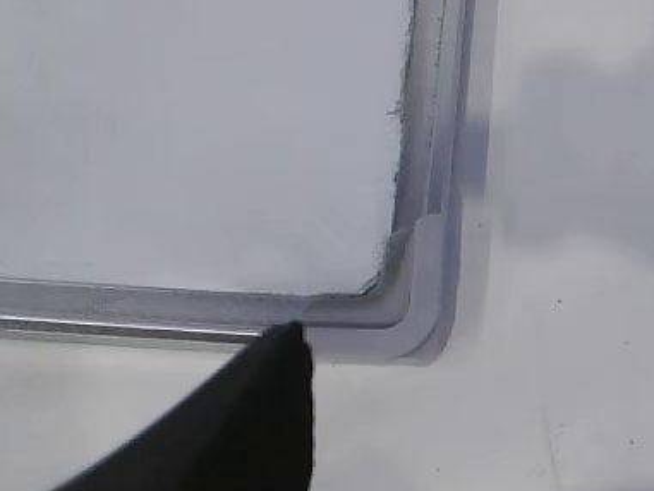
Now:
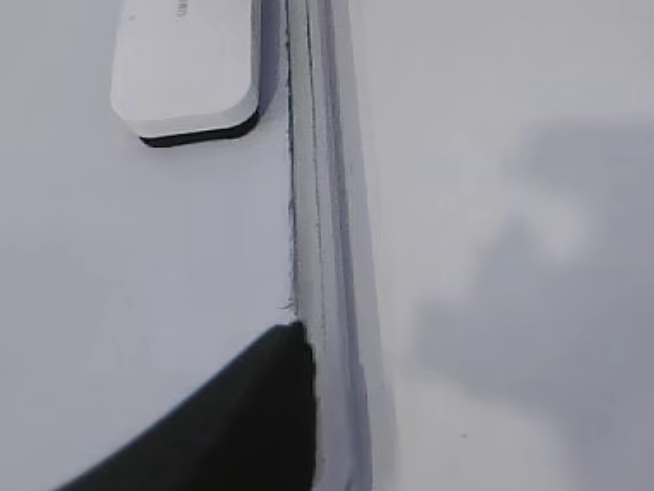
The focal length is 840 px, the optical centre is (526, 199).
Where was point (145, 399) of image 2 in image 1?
[229, 176]
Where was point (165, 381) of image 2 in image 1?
[252, 162]
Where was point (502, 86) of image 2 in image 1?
out of view
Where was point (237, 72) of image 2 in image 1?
out of view
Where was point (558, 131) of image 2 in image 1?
out of view
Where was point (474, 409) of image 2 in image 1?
[575, 274]
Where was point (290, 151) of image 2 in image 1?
out of view
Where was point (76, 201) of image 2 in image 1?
out of view
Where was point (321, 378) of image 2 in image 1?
[420, 204]
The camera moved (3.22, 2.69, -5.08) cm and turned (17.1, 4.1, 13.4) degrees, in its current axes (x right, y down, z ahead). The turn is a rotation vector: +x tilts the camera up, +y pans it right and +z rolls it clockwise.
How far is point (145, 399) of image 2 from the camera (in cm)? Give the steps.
Same point in image 1: (229, 176)
Lens distortion: small
Corrected for the turn = (229, 176) rotated by (-17.1, -4.1, -13.4) degrees = (176, 518)
Disparity in y = 518 - 399 = 119 px
Pixels from centre = 518 - 199 = 319 px
Depth = (focal length × move down - pixels from centre × move ahead) / disparity = (840 × 2.69 - 319 × (-5.08)) / 119 = (2259.6 - (-1620.52)) / 119 = 3880.12 / 119 = 32.6 cm
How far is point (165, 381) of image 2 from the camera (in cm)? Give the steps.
Same point in image 1: (252, 162)
Lens distortion: small
Corrected for the turn = (252, 162) rotated by (-17.1, -4.1, -13.4) degrees = (199, 496)
Disparity in y = 496 - 381 = 115 px
Pixels from centre = 496 - 199 = 297 px
Depth = (focal length × move down - pixels from centre × move ahead) / disparity = (840 × 2.69 - 297 × (-5.08)) / 115 = (2259.6 - (-1508.76)) / 115 = 3768.36 / 115 = 32.8 cm
